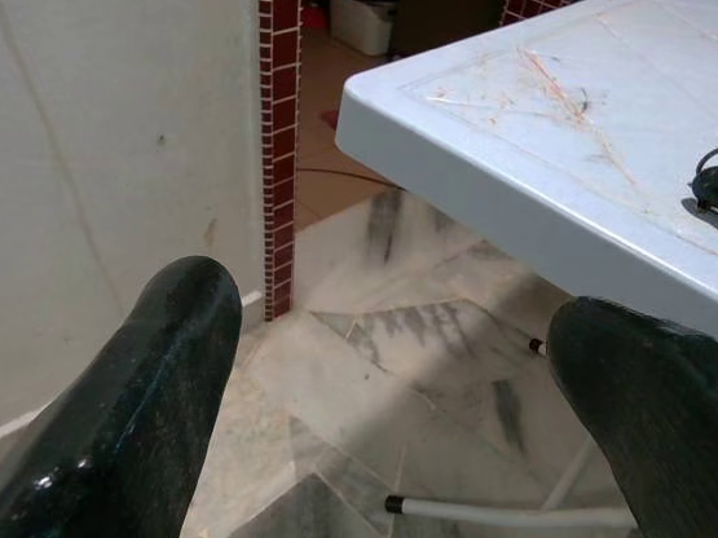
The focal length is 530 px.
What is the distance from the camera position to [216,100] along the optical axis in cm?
74.5

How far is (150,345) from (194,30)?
0.69 m

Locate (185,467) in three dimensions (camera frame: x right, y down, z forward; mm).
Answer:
(-25, 28, 74)

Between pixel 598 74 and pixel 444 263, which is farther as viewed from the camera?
pixel 444 263

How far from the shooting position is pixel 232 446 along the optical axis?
0.89 meters

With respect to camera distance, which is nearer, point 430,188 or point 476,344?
point 430,188

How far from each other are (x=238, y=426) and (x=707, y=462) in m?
0.93

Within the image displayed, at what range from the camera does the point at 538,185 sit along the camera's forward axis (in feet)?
0.90

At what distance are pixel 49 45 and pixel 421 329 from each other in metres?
0.80

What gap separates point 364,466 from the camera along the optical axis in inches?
35.08

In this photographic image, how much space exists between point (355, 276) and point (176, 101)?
594mm

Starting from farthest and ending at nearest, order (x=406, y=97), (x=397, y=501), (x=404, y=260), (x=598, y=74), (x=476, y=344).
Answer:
(x=404, y=260)
(x=476, y=344)
(x=397, y=501)
(x=598, y=74)
(x=406, y=97)

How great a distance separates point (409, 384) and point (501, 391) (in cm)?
18.2

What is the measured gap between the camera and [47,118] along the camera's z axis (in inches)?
23.69

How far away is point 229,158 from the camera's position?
82.0 cm

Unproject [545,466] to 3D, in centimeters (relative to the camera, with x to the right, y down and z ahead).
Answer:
(33.2, 35.1, 92.0)

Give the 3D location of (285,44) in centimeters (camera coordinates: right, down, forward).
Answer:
(-10.3, -31.6, 74.0)

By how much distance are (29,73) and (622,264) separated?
609mm

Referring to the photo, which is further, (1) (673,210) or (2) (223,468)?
(2) (223,468)

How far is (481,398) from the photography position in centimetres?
100.0

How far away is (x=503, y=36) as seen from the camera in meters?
0.44

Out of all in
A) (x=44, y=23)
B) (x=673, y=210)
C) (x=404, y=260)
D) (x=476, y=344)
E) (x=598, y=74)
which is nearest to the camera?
(x=673, y=210)

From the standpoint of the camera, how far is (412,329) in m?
1.10
